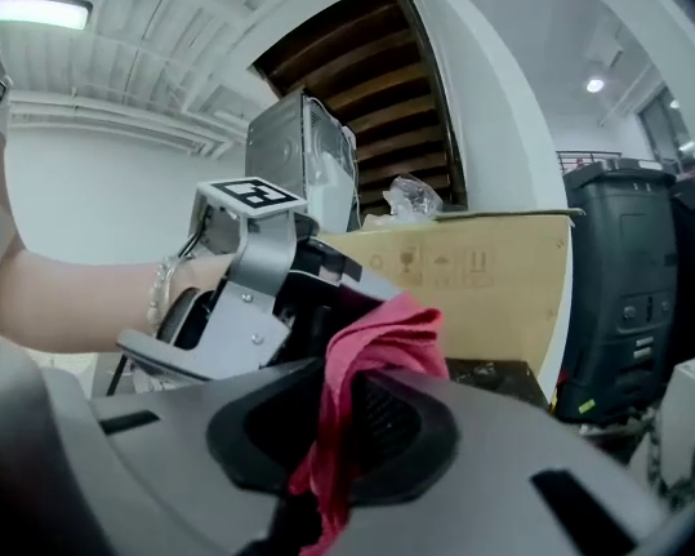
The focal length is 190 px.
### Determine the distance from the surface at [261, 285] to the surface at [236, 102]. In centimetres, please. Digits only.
244

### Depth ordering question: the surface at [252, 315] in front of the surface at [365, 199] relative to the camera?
yep

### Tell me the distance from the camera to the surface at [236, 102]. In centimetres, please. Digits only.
137

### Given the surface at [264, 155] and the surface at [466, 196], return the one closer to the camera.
surface at [264, 155]

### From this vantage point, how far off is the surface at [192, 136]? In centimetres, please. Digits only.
146

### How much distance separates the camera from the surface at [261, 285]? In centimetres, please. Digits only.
9

